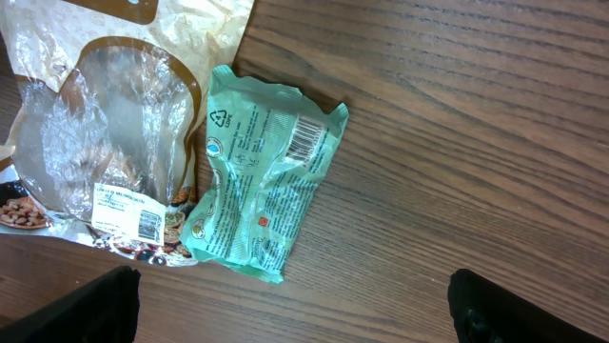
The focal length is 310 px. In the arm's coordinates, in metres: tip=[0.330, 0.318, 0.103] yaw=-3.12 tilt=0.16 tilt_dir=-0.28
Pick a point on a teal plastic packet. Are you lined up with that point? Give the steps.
Teal plastic packet: at (273, 136)
Spot straight below the gripper: (327, 172)
Gap right in the image ≈ -0.030 m
Gap up in the image ≈ 0.022 m
Image right, in the arm's axes = (cos(yaw), sin(yaw)) = (cos(-3.12), sin(-3.12)) = (-1.000, -0.022)
Image up, in the arm's axes = (-sin(yaw), cos(yaw)) = (0.022, -1.000)
Move = gap right · image right + gap up · image up = -0.030 · (-1.000, -0.022) + 0.022 · (0.022, -1.000) = (0.030, -0.021) m
Target = tip + move = (0.330, 0.318) + (0.030, -0.021) = (0.360, 0.297) m
Distance to move = √(0.030² + (-0.021)²) = 0.037 m
Lined up (within 0.02 m)? 0.037 ≥ 0.02, so no
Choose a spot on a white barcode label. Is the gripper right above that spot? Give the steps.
White barcode label: at (127, 212)
Spot straight below the gripper: (327, 172)
Gap right in the image ≈ -0.133 m
Gap up in the image ≈ -0.037 m
Image right, in the arm's axes = (cos(yaw), sin(yaw)) = (cos(-3.12), sin(-3.12)) = (-1.000, -0.022)
Image up, in the arm's axes = (-sin(yaw), cos(yaw)) = (0.022, -1.000)
Move = gap right · image right + gap up · image up = -0.133 · (-1.000, -0.022) + (-0.037) · (0.022, -1.000) = (0.132, 0.040) m
Target = tip + move = (0.330, 0.318) + (0.132, 0.040) = (0.462, 0.358) m
Distance to move = √(0.132² + 0.040²) = 0.138 m
Lined up (within 0.02 m)? 0.138 ≥ 0.02, so no
